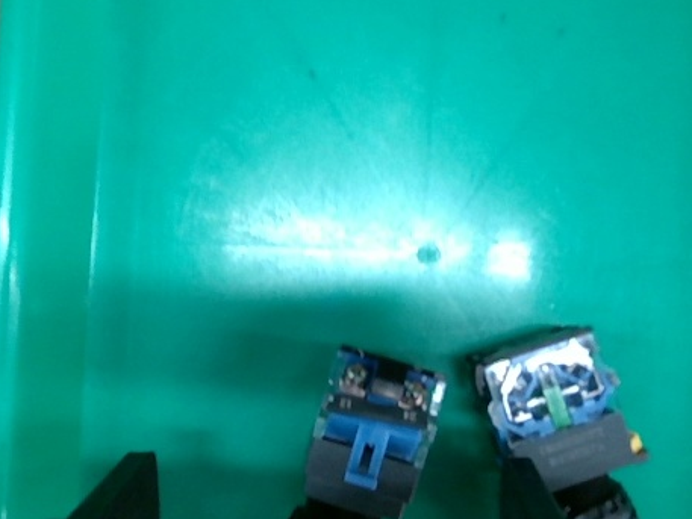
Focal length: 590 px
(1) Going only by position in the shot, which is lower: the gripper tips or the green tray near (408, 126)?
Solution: In the shot, the gripper tips appear lower than the green tray near (408, 126).
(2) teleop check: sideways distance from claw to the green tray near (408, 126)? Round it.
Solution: Roughly 2 cm to the right.
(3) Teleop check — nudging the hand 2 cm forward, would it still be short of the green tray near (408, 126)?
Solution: Yes
